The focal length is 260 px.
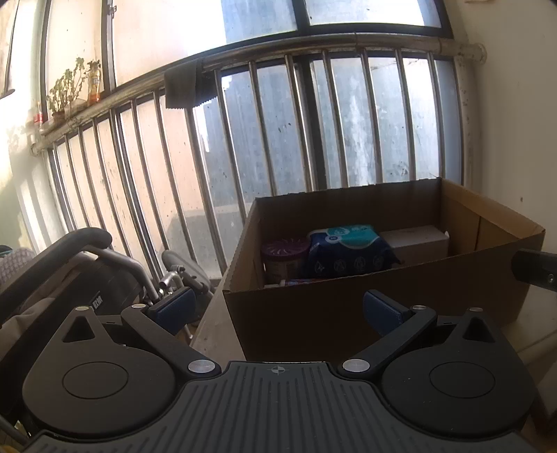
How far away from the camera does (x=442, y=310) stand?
20.7cm

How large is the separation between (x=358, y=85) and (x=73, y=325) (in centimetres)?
115.8

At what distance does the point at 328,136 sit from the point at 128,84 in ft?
3.369

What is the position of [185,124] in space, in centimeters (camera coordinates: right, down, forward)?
(-41.3, -47.0, 101.6)

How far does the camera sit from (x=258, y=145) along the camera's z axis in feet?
3.404

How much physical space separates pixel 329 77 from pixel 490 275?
0.938 metres

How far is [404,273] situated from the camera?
191 mm

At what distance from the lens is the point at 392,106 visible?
0.942 m

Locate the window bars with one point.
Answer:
(264, 132)

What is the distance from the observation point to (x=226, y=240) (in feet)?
3.941

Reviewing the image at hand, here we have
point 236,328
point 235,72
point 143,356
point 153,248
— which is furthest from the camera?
point 153,248

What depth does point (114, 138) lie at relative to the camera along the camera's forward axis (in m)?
1.053

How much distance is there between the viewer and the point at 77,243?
0.379 m

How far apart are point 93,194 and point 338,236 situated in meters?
1.335

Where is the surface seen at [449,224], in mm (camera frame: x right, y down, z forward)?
(315, -17, 418)

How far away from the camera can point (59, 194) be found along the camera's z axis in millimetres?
1162

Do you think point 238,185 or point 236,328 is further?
point 238,185

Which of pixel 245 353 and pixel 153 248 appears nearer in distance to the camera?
pixel 245 353
